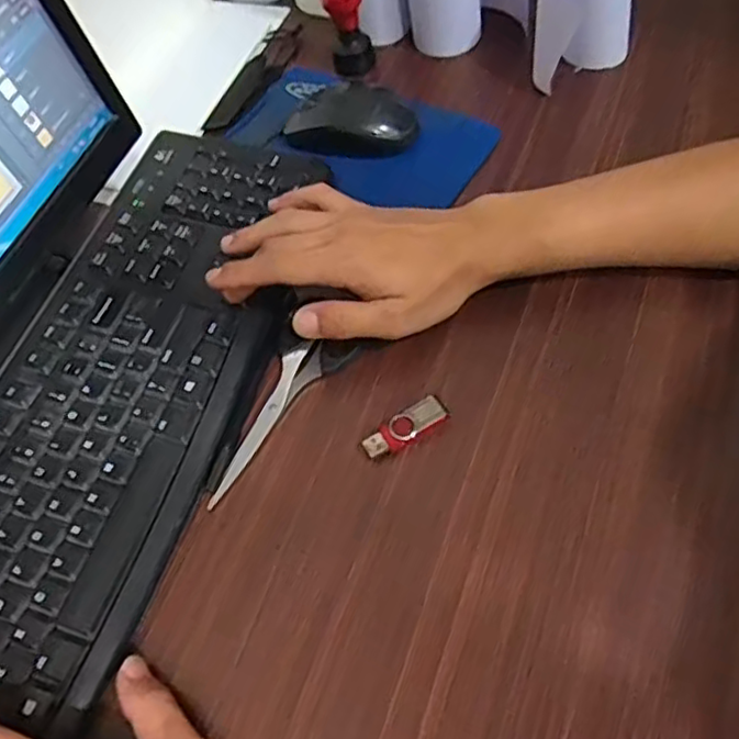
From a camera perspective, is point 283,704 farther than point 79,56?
No

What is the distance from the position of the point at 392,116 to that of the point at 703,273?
261 millimetres

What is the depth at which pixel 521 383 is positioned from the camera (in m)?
0.44

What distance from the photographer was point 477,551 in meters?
0.39

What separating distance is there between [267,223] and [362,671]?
0.895ft

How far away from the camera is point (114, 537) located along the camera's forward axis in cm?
40.8

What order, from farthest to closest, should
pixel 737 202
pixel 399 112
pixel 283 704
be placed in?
pixel 399 112
pixel 737 202
pixel 283 704

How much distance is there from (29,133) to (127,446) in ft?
0.64

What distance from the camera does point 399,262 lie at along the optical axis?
432 millimetres

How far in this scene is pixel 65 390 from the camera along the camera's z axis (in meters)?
0.45

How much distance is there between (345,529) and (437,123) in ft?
1.06

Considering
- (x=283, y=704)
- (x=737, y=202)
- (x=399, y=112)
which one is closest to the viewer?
(x=283, y=704)

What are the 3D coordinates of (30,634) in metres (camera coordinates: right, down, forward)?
(-0.178, 0.138, 0.381)

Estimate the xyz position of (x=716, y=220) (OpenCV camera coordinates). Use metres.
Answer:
(0.207, -0.089, 0.415)

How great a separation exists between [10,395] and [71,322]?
60 millimetres

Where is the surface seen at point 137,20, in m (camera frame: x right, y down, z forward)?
(-0.251, -0.379, 0.762)

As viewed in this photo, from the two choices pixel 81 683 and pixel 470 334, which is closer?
pixel 81 683

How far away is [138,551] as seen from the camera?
408 mm

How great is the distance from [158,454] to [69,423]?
0.06 meters

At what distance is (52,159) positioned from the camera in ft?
1.45

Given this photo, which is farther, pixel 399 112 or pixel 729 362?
pixel 399 112

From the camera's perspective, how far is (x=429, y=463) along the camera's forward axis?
0.42 m

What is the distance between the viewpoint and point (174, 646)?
1.255 feet
